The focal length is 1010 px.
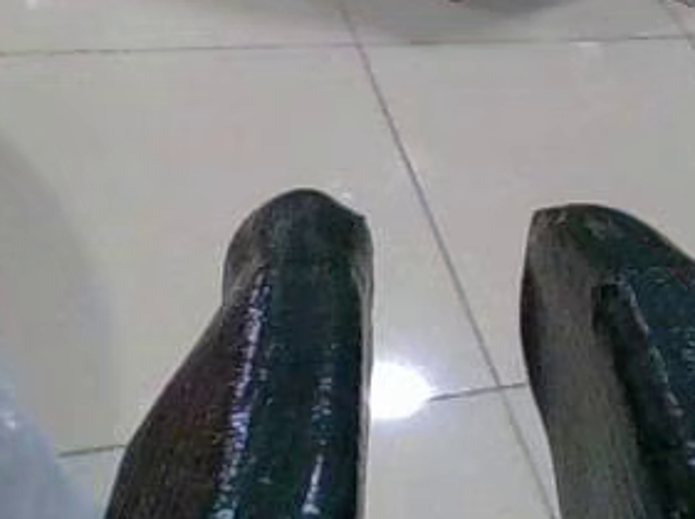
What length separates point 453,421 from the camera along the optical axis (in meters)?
0.948

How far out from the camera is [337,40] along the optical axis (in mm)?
1256

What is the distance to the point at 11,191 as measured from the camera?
1.011 meters

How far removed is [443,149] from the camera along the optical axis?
3.826ft

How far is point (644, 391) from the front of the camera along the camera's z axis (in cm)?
6.8

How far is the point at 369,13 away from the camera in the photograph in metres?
1.300

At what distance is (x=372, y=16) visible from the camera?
1297mm
